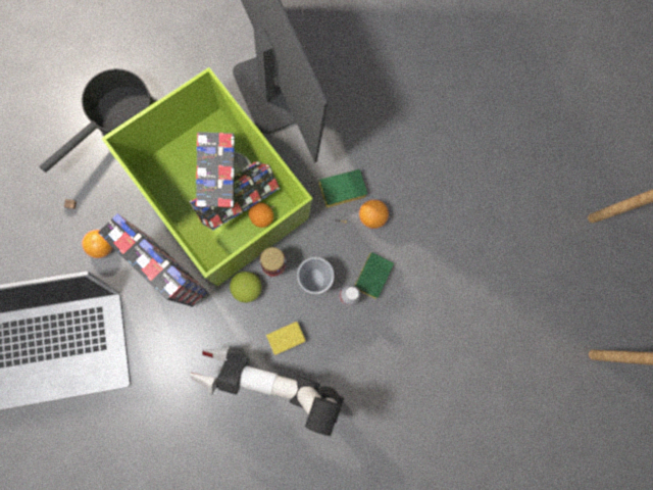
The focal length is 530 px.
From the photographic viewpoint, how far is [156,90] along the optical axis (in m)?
1.470

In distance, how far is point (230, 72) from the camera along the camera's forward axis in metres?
1.495

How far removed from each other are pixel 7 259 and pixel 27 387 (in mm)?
328

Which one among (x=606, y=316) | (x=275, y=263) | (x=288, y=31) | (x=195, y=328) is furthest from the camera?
(x=606, y=316)

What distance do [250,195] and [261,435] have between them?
0.606 m

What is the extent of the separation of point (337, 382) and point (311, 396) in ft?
0.928

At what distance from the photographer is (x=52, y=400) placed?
130.9 centimetres

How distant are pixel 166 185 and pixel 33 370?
566mm

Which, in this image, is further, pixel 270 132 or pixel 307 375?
pixel 270 132

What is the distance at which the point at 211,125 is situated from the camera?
1.463m

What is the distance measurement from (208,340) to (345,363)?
35.9cm

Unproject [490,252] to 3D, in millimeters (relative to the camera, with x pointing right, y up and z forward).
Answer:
(451, -21, 1466)

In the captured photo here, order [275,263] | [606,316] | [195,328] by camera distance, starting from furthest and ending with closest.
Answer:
1. [606,316]
2. [195,328]
3. [275,263]

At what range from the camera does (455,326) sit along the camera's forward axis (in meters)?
1.425

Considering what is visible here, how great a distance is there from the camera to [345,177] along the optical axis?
1.434 meters

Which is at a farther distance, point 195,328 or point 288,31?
point 195,328

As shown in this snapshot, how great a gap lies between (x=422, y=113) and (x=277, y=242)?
557 mm

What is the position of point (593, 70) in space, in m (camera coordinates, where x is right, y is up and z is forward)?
(0.794, 0.517, 1.582)

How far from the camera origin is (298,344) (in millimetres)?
1349

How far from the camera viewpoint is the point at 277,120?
1471mm

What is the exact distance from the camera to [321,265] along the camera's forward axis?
1.360 m

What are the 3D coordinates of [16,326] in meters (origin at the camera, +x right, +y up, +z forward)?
(-0.773, -0.203, 1.329)
